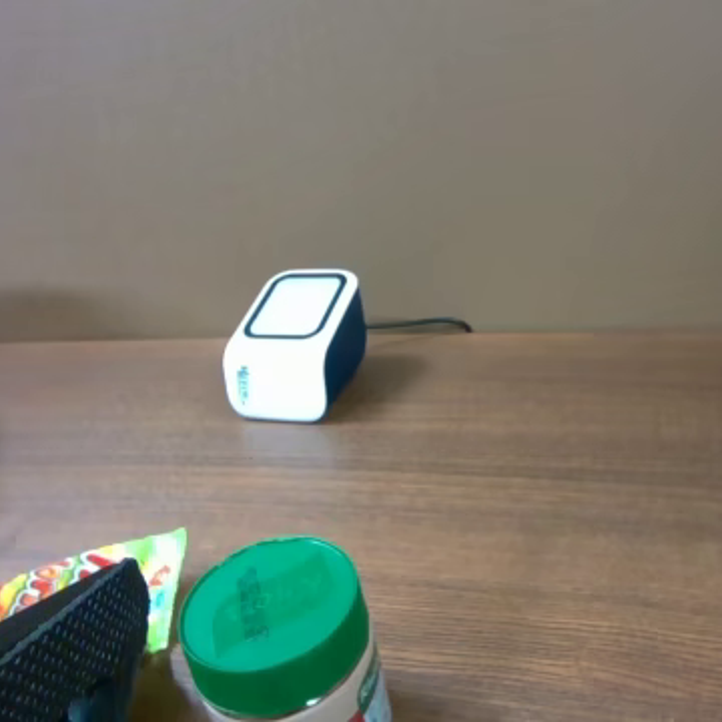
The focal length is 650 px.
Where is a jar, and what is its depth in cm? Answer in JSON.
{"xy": [275, 622], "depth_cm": 22.4}
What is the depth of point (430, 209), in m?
0.605
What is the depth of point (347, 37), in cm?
54.7
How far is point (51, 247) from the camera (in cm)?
69.6
